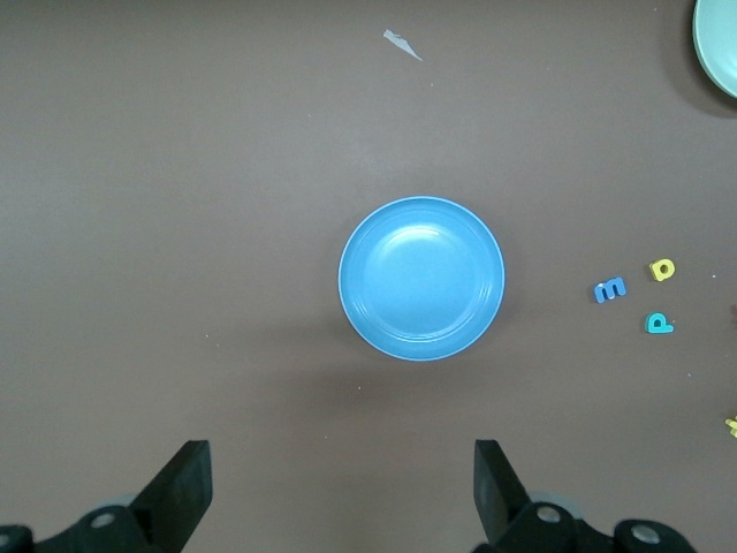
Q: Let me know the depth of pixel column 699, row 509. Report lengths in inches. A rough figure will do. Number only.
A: 23
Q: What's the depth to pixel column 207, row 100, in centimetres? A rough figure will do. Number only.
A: 53
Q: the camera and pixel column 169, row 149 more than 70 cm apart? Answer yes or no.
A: No
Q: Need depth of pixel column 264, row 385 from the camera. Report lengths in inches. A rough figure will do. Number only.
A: 23
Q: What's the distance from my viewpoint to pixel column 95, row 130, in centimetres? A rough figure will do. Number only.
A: 54
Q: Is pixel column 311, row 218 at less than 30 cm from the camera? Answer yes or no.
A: No
